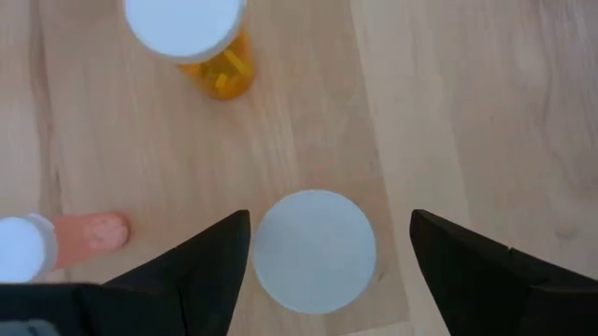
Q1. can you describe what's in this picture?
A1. a black gripper is reaching down around a round white lid on a wooden surface, with an orange container and a pinkish one, both with white caps, nearby.

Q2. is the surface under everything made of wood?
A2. yes, it looks like a light wooden surface.

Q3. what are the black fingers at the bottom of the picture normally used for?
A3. gripping and picking things up

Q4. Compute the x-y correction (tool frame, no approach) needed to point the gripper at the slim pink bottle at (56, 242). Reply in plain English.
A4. 10.7cm left and 1.3cm down to line up with the slim pink bottle at (56, 242).

